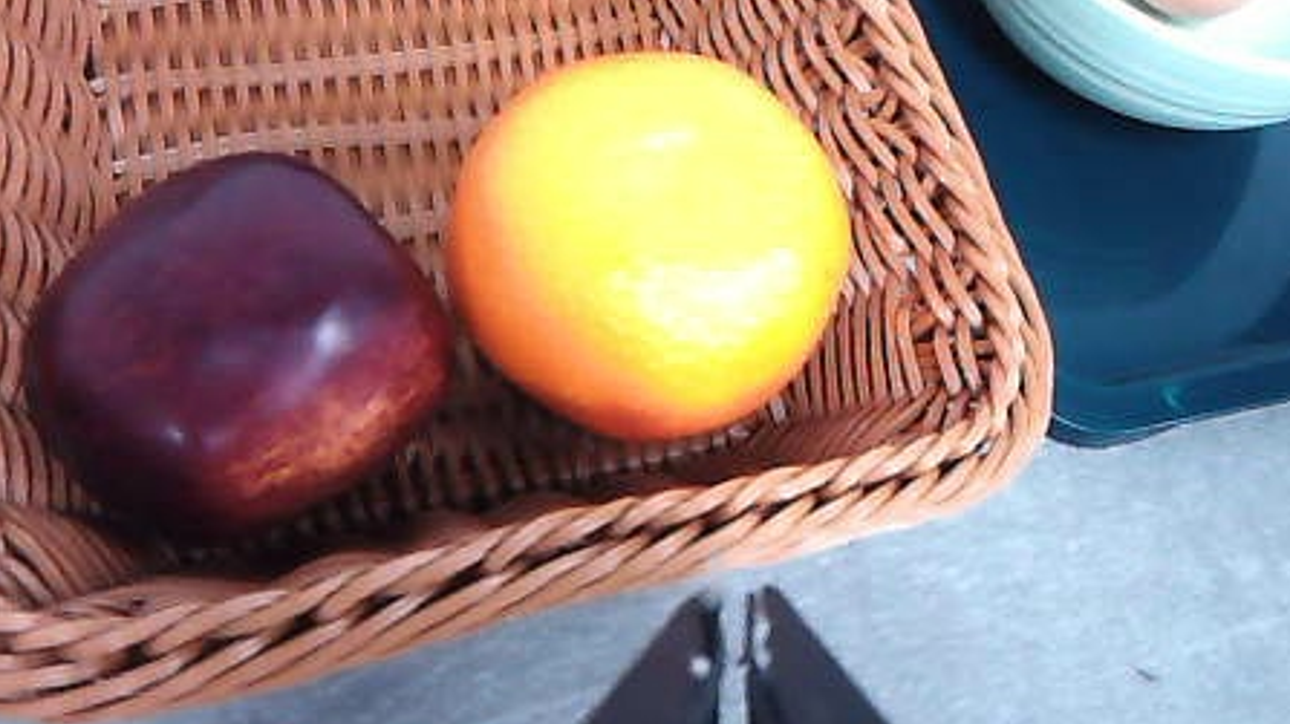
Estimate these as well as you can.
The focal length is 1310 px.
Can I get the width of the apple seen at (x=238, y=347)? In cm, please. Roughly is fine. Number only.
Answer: 6
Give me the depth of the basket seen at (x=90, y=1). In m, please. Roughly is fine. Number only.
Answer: 0.29
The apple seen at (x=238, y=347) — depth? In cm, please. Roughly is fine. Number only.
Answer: 21
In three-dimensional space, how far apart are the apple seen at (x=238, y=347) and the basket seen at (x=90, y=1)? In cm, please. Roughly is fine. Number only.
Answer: 13
